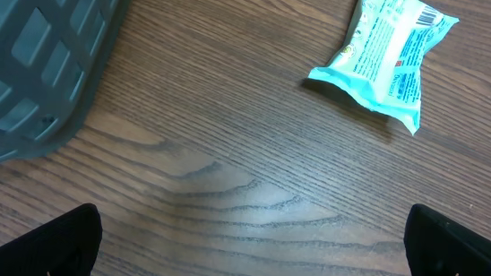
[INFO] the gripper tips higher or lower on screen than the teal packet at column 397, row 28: lower
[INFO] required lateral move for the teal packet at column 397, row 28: right
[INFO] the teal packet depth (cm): 22.9
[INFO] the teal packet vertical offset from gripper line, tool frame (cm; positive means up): 3.6
